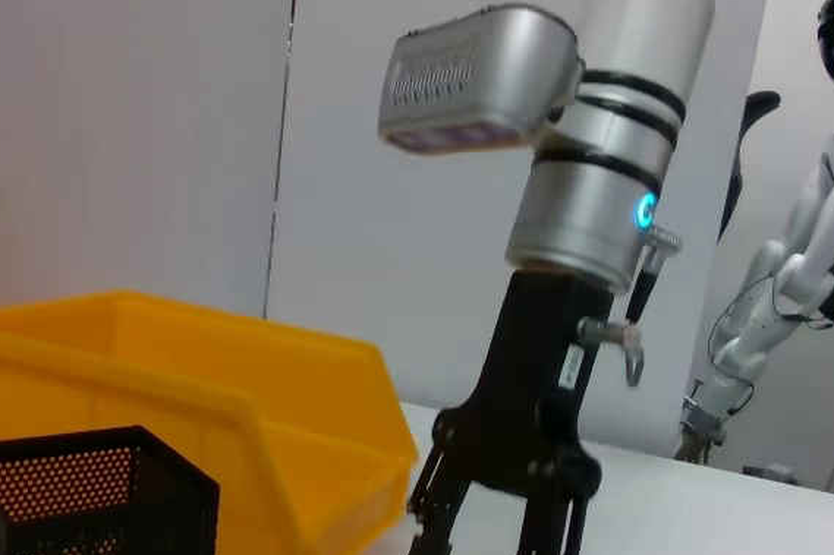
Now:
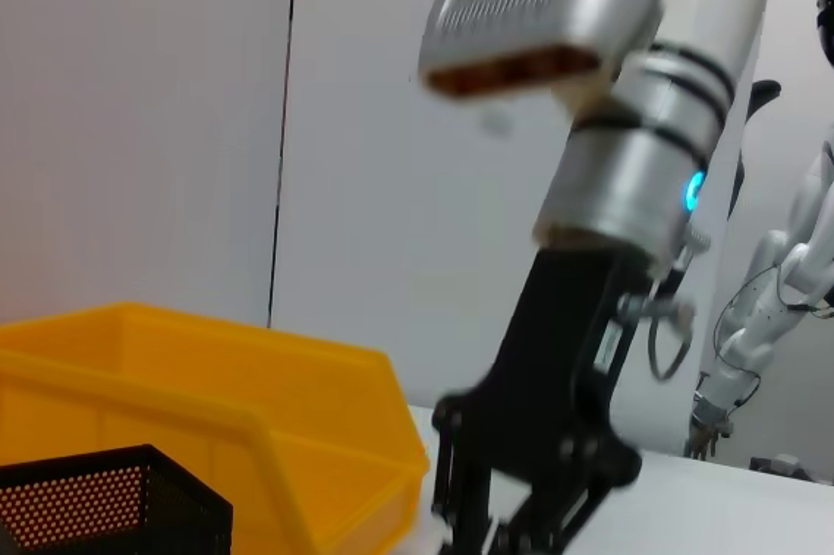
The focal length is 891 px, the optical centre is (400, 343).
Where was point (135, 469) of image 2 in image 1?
[125, 450]
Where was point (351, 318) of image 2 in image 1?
[345, 314]
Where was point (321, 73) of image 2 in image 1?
[322, 70]
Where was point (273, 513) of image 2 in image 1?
[260, 497]
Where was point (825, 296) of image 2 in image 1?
[820, 307]
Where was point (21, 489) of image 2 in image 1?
[11, 466]
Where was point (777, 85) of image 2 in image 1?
[776, 96]
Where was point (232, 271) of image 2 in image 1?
[228, 264]
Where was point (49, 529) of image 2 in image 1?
[38, 505]
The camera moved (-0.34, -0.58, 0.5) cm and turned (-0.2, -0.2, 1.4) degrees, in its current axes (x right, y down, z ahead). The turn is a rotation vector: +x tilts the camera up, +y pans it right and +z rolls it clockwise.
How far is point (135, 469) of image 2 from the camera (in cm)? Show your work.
Same point in image 1: (125, 450)
Lens distortion: small
With the camera's turn undone = (125, 450) rotated by (0.2, 0.2, -1.4) degrees = (131, 453)
Disparity in y = 453 - 469 = -16 px
Pixels from centre = 453 - 343 = 110 px
Depth = (focal length * move down - pixels from centre * move ahead) / disparity = (891 * (-0.58) - 110 * 0.5) / (-16) = (-516.78 - 55) / (-16) = -571.78 / (-16) = 35.7 cm
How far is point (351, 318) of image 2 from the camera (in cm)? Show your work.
Same point in image 1: (345, 314)
Lens distortion: small
With the camera's turn undone = (345, 314) rotated by (0.2, 0.2, -1.4) degrees = (347, 312)
Disparity in y = 312 - 318 = -6 px, too small to triangulate
Depth by eye: about 83.4 cm
